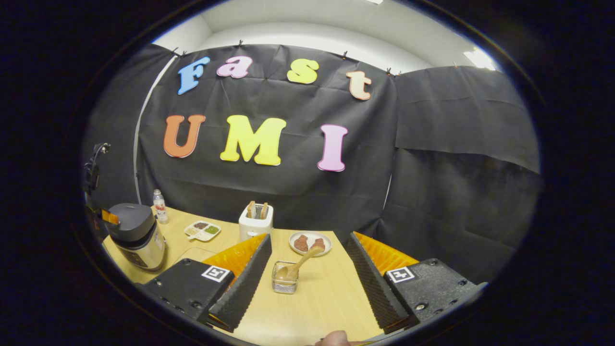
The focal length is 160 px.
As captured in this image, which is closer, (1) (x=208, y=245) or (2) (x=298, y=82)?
(1) (x=208, y=245)

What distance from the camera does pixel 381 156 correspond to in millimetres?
1006

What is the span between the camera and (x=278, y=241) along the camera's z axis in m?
0.651

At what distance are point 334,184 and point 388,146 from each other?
1.719 ft

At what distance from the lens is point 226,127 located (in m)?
0.780

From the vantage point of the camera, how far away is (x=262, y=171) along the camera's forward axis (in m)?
0.866

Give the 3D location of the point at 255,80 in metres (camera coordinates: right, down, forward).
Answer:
(-0.343, -0.685, 0.754)

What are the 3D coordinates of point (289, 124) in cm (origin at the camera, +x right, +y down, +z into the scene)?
(-12.1, -35.1, 87.3)

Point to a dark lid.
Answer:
[134,236]

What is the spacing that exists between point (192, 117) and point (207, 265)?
41.05 inches

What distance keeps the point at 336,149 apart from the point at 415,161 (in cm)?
56.5

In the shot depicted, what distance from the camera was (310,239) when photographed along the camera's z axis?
702 mm

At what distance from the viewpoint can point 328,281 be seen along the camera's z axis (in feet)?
1.354

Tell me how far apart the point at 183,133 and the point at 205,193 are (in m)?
0.463

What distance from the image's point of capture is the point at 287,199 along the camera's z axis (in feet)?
2.972

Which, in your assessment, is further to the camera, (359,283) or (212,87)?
(212,87)

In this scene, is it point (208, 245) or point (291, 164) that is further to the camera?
point (291, 164)

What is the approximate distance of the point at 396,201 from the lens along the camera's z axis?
958 millimetres
